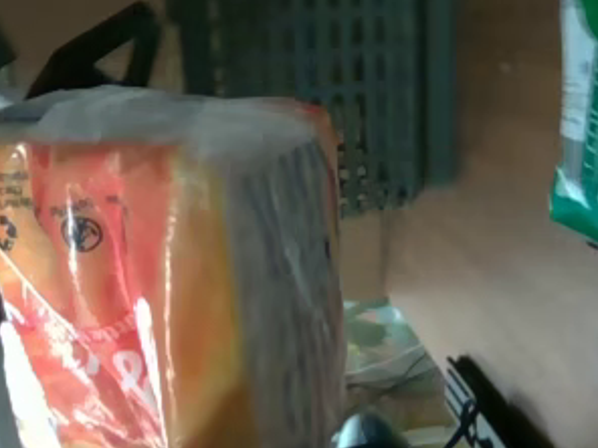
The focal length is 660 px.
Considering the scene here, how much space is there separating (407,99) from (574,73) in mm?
265

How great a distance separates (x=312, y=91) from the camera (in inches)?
26.10

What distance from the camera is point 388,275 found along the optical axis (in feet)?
3.453

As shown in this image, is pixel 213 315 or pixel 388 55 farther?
pixel 388 55

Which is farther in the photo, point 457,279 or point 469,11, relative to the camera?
point 457,279

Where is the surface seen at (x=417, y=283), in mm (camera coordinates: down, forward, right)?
(81, 902, 155)

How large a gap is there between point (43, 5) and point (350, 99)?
51.8cm

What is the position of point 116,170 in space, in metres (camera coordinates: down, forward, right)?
(-0.007, 0.079, -0.023)

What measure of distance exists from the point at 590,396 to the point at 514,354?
12.9 centimetres

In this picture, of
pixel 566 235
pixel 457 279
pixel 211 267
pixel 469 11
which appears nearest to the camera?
pixel 211 267

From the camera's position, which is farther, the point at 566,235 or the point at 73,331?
the point at 566,235

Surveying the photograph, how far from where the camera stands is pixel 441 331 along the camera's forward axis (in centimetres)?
82.1

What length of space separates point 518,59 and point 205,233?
536 millimetres

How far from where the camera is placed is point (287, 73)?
65.2cm

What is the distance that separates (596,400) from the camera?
0.484 metres

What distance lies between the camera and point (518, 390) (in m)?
0.614

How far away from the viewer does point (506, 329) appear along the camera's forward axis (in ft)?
2.059

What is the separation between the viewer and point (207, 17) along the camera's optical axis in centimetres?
61.8

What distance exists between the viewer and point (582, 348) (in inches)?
19.53

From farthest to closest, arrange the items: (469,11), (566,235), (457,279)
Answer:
1. (457,279)
2. (469,11)
3. (566,235)

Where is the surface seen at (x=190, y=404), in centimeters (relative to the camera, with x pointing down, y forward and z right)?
(2.1, 7.4, -1.3)
